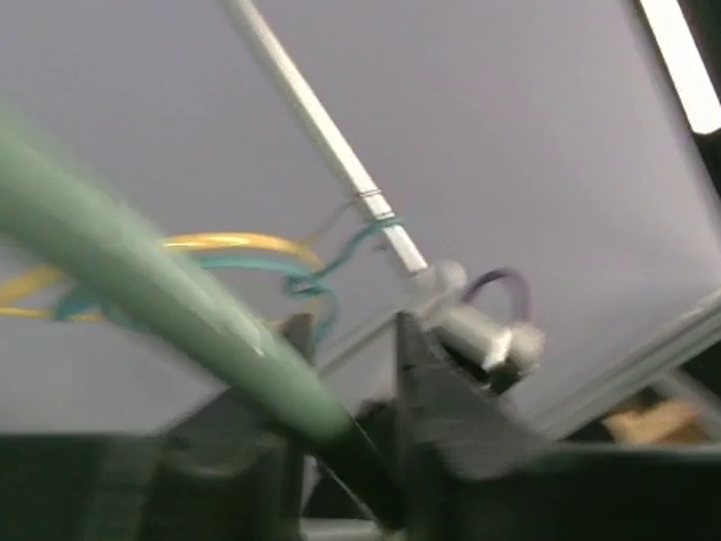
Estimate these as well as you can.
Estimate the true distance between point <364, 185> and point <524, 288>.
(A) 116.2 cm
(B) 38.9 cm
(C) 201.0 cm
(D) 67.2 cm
B
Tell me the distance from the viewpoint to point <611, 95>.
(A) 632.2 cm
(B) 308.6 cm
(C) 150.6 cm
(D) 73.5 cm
D
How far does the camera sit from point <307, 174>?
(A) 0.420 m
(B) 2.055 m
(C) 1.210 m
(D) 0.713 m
D
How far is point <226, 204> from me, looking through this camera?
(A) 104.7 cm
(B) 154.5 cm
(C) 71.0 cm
C
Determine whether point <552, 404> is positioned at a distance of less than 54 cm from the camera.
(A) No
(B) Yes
A
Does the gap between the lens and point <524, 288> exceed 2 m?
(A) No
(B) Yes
A
